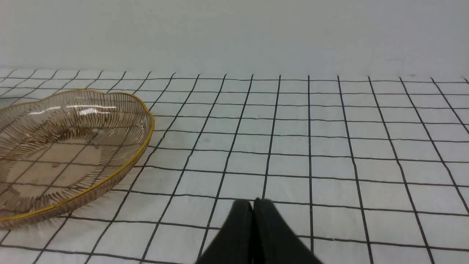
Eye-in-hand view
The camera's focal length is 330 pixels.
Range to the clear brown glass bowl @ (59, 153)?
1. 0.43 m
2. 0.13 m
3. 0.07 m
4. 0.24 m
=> 1
